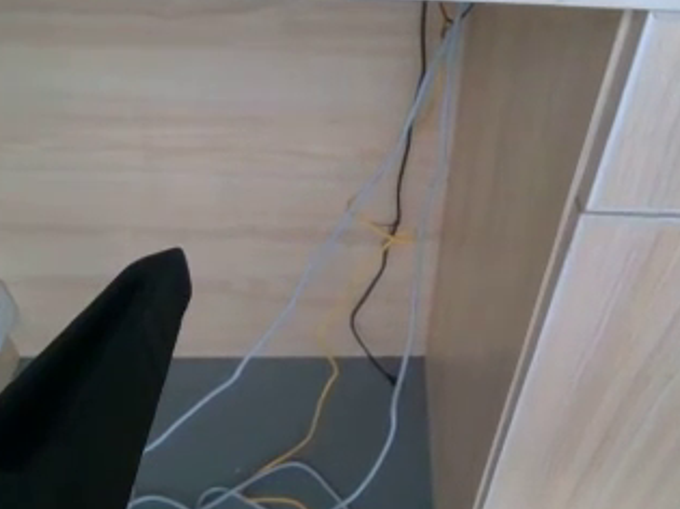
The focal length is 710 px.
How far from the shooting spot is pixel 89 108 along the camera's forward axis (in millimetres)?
987

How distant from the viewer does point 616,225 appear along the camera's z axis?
0.456 meters

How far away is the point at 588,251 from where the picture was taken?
47.1 cm

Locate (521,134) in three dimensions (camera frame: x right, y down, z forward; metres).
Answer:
(0.147, -0.096, 0.566)

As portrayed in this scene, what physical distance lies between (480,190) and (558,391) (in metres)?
0.245

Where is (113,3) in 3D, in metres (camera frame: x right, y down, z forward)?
(-0.263, -0.294, 0.885)

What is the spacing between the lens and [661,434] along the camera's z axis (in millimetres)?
613

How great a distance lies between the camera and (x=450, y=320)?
93.4cm

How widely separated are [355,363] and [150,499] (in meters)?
0.412

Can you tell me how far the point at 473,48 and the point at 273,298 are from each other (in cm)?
59.9

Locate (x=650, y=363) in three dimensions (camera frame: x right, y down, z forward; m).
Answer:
(0.251, 0.088, 0.545)

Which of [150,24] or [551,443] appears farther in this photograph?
[150,24]

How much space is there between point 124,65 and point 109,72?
24 mm

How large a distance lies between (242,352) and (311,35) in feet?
2.126

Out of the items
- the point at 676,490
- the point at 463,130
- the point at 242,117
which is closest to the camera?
the point at 676,490

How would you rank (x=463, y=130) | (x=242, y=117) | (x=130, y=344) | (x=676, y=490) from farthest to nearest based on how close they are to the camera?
(x=242, y=117) > (x=463, y=130) > (x=676, y=490) > (x=130, y=344)

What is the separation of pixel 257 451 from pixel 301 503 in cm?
11.9

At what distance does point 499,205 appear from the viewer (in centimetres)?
64.7

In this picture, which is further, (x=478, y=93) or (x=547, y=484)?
(x=478, y=93)

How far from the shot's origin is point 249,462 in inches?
46.81

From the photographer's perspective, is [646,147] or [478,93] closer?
[646,147]

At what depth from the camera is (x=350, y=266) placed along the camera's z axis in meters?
1.164

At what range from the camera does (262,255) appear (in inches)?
45.67
